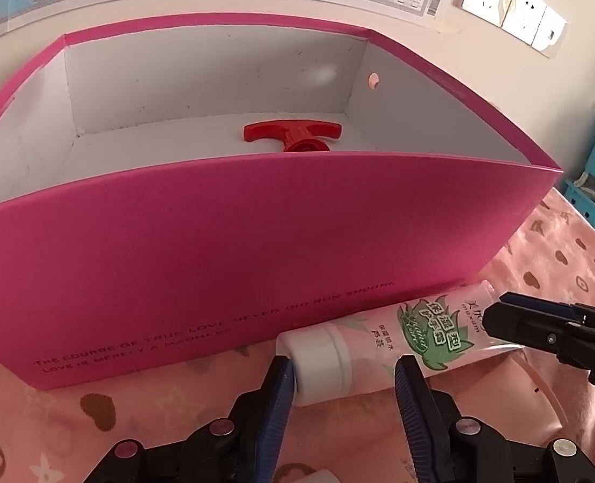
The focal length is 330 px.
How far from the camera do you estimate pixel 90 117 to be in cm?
25.0

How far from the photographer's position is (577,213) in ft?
1.11

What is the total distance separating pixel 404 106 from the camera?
0.857ft

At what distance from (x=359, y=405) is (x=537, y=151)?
17.5 cm

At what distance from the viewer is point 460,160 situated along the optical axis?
105mm

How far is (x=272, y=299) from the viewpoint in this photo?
13.2cm

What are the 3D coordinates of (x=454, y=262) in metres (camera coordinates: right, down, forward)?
(0.088, 0.011, 0.171)

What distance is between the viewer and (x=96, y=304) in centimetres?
9.4

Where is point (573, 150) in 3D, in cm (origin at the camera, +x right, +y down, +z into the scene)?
(66.0, -25.3, 58.2)

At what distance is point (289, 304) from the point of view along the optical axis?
0.14 metres

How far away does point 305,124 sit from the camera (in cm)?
27.9

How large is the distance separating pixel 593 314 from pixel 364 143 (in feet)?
0.81

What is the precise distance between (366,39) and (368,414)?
0.32 m

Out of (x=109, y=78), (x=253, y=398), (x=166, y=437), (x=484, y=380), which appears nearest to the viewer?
(x=253, y=398)

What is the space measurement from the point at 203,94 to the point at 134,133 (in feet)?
0.24

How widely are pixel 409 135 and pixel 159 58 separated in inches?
9.00

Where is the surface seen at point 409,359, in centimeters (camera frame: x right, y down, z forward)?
(3.9, 4.1, 10.6)

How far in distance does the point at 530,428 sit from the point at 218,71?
35.7 cm

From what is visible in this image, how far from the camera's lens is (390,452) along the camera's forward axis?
10.4 centimetres

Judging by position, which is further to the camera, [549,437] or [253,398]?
[549,437]

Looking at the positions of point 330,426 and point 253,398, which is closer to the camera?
point 253,398

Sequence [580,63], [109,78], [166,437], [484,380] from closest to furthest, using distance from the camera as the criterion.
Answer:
[166,437] → [484,380] → [109,78] → [580,63]

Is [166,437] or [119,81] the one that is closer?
[166,437]
